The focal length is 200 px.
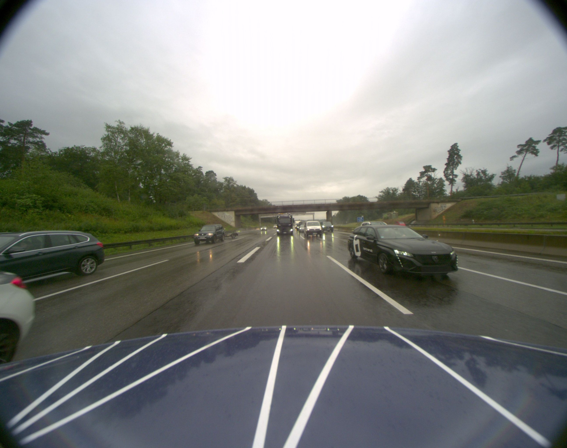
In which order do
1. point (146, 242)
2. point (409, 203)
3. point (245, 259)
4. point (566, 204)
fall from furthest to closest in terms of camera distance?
1. point (409, 203)
2. point (566, 204)
3. point (146, 242)
4. point (245, 259)

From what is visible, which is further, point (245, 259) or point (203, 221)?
point (203, 221)

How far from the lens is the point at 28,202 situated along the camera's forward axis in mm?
13126

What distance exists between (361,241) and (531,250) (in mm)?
7660

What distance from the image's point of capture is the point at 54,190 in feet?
49.7

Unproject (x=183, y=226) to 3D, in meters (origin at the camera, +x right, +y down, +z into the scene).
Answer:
(-13.95, 0.08, 27.50)

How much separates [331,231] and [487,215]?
27.9m

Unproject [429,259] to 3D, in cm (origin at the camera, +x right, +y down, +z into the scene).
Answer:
(415, 96, 568)

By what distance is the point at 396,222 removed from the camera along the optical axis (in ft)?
221

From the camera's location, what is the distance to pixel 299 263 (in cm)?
849

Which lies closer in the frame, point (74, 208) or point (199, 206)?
point (74, 208)

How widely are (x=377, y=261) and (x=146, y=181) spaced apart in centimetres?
3282

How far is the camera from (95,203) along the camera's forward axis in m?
19.2

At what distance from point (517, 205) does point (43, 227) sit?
58531mm

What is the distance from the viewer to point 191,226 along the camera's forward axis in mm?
29839

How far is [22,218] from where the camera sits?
12562 millimetres

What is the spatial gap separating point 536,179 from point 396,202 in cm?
4776

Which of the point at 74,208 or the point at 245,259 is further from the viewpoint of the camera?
the point at 74,208

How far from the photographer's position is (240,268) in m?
7.95

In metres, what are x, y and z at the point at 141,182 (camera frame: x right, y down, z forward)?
(-21.05, -6.45, 29.29)

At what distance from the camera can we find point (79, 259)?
663 centimetres

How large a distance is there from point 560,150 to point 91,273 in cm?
10528

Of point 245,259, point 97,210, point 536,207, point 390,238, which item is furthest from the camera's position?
point 536,207
